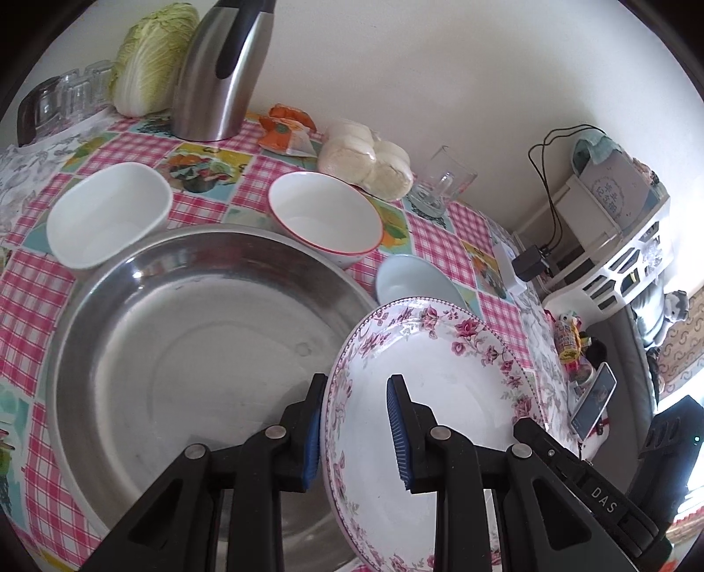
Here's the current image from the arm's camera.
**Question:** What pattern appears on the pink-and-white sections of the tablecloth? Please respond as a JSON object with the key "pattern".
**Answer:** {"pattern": "checked"}

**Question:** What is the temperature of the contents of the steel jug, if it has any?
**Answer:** It cannot be determined from the photo.

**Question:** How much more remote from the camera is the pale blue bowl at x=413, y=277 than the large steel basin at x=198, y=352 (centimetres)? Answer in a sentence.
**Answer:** The depth of the pale blue bowl at x=413, y=277 minus the depth of the large steel basin at x=198, y=352 comes out to 12.3 cm.

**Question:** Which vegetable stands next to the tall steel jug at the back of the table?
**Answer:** A pale green cabbage

